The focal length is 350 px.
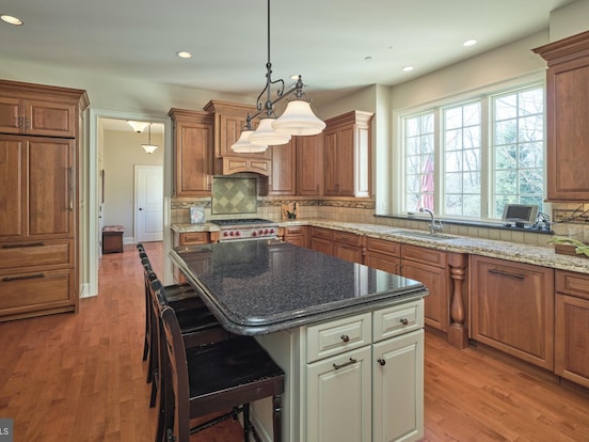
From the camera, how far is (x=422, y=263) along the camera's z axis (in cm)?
328

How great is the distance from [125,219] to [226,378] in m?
8.16

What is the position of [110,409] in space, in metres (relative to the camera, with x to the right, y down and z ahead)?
(-1.13, 1.15, 2.10)

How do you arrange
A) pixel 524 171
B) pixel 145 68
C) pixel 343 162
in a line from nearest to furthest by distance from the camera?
pixel 524 171 → pixel 145 68 → pixel 343 162

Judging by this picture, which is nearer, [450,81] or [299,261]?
[299,261]

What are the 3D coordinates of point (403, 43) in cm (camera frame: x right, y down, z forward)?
(105, -171, 340)

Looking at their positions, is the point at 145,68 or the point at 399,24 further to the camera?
the point at 145,68

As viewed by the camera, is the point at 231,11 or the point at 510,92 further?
the point at 510,92

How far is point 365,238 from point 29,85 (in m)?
3.79

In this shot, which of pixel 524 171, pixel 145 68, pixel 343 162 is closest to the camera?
pixel 524 171

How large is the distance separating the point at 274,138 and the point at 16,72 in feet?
11.6

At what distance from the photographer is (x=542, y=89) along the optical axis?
320 centimetres

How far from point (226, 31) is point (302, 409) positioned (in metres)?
3.06

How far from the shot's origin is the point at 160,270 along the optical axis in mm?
5736

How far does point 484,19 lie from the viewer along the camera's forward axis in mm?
2932

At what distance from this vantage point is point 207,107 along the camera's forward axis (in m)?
4.53

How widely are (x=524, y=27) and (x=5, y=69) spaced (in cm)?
517

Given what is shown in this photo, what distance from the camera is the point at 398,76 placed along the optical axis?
433cm

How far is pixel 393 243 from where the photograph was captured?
3.62 meters

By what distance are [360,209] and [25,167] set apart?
3.97 metres

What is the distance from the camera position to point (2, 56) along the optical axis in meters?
3.60

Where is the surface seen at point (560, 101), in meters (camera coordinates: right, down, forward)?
(1.90, -0.85, 2.56)

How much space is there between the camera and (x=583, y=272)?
222cm
